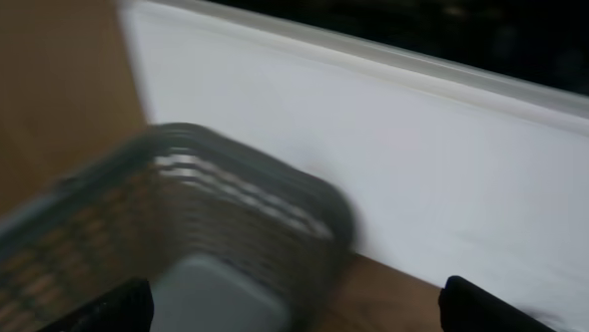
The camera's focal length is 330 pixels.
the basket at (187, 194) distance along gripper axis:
35.5 centimeters.
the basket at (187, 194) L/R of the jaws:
Left.
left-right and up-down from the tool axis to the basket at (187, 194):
Left: 15.8 centimeters / down: 15.8 centimeters.
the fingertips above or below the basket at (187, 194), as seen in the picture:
Below.
